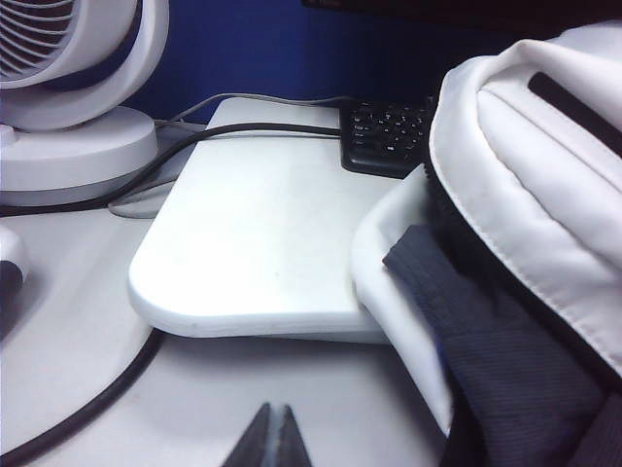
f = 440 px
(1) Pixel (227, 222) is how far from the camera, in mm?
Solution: 335 mm.
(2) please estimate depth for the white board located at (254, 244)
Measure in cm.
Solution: 31.4 cm.
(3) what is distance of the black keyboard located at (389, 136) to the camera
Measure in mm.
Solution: 498 mm.
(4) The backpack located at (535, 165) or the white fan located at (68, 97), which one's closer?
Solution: The backpack.
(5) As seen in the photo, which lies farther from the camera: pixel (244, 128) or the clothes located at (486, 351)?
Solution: Pixel (244, 128).
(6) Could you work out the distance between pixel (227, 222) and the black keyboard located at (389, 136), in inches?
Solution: 9.6 in.
